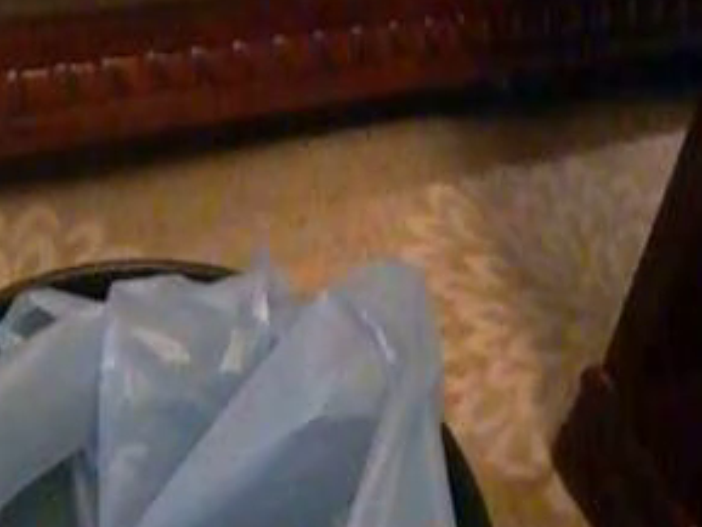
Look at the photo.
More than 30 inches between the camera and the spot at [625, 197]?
yes
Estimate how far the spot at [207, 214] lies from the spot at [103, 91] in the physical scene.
6 inches
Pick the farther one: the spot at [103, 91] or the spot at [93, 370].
the spot at [103, 91]
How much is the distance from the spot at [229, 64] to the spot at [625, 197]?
19 inches
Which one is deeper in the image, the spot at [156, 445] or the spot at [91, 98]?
the spot at [91, 98]
